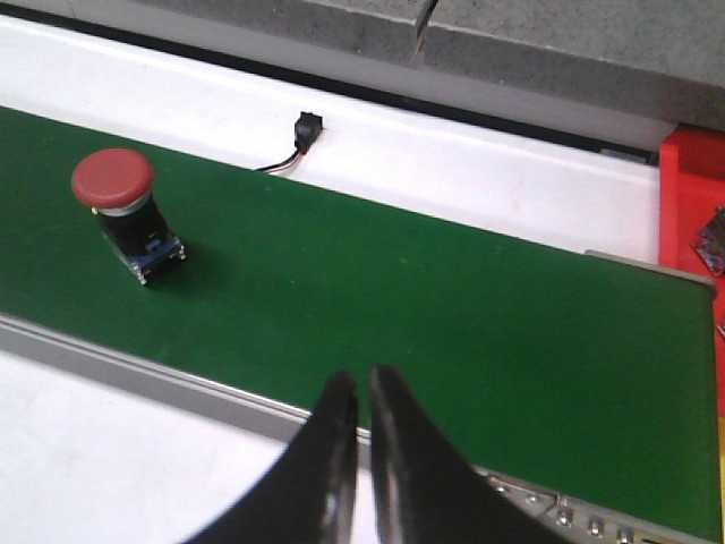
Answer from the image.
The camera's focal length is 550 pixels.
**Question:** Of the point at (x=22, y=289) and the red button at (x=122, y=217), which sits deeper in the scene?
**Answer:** The point at (x=22, y=289).

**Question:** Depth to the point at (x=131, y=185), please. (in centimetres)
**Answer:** 26.0 centimetres.

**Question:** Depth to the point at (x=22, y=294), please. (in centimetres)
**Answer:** 31.7 centimetres.

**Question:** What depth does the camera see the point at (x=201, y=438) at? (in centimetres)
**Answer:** 34.0 centimetres.

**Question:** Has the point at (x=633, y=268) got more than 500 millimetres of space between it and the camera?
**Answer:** No.

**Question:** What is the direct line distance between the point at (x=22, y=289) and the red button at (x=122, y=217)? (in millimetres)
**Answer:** 97 millimetres.

